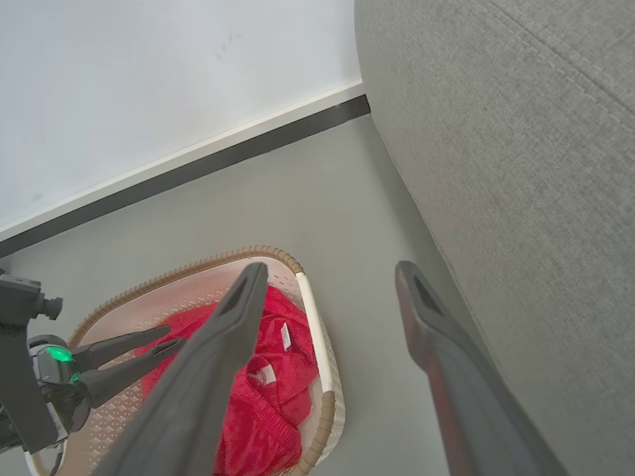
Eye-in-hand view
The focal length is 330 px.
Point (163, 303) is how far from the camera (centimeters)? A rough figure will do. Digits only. 39
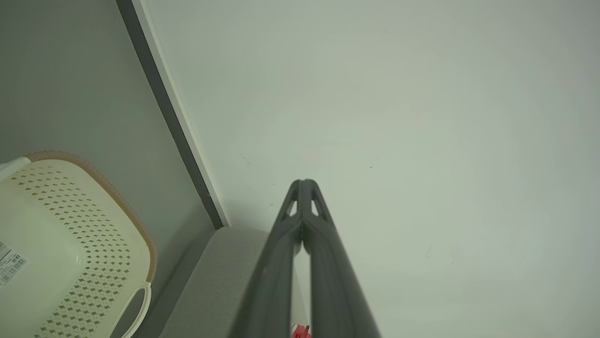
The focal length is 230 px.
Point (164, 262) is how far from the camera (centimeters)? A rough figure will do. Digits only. 63
